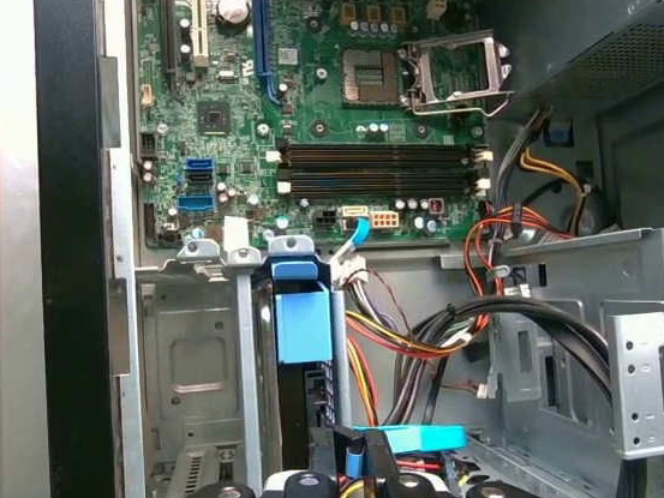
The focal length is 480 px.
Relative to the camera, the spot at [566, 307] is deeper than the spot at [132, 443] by 12.4 cm.
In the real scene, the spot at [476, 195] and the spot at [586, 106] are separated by 10.5 cm, point to point.
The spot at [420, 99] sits 34.9 cm from the camera.
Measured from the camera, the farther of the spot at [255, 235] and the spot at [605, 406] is the spot at [255, 235].
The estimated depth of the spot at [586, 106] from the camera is 35.9 cm.
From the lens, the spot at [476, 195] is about 35.6 cm away.
